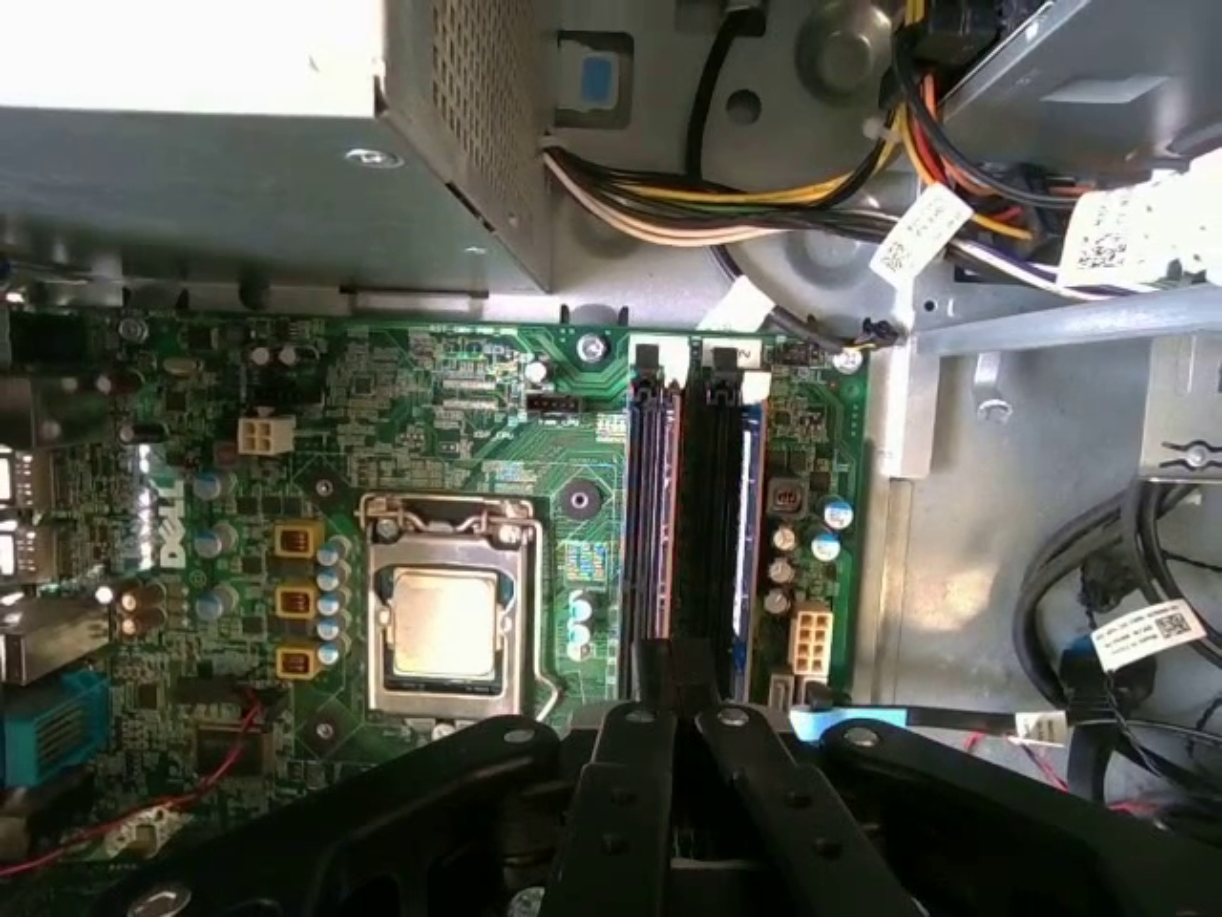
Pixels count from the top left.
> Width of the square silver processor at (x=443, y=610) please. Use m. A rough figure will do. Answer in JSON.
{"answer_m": 0.03}
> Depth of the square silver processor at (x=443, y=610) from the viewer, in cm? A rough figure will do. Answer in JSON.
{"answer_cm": 22}
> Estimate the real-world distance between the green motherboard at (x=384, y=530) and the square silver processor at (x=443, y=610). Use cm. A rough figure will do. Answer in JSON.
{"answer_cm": 3}
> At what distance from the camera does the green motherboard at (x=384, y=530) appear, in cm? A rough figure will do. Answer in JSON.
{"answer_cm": 22}
